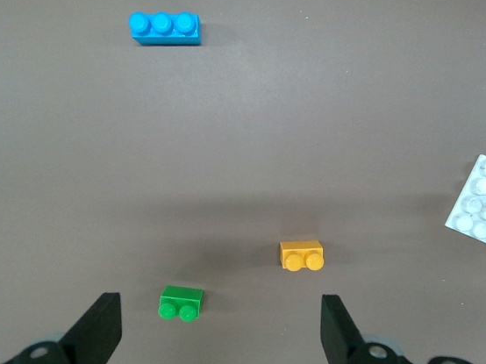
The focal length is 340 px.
Which way across the photo must the orange-yellow block @ <301, 253> be dragged so that it reaches the blue brick @ <165, 28>? Answer right or left. left
If the robot picked up the orange-yellow block @ <301, 253>, which horizontal direction would it need to carry it to reach the green brick @ <180, 301>? left
Does the green brick @ <180, 301> have a width smaller than 5 inches? Yes.
To bring the green brick @ <180, 301> over to the blue brick @ <165, 28>, does the robot need to move it down or up in the image? up
If the robot picked up the blue brick @ <165, 28>, which way would it have to carry it in the image to reach the orange-yellow block @ <301, 253>, down or up? down
